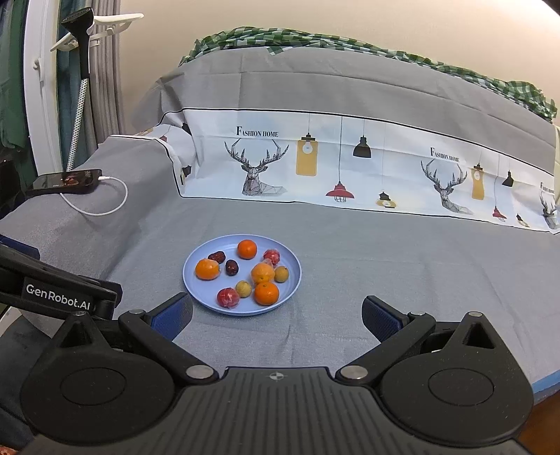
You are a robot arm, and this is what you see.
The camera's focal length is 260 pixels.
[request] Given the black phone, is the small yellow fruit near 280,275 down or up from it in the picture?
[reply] down
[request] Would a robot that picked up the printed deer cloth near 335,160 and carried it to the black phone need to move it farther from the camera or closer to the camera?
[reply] closer
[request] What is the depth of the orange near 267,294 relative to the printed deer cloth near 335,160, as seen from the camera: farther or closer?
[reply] closer
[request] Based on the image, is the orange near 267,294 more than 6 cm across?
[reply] nope
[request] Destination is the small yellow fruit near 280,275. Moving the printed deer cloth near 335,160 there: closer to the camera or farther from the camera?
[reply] closer
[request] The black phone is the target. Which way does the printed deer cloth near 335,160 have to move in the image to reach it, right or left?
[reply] left
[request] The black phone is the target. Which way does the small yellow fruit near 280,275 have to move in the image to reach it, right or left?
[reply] left
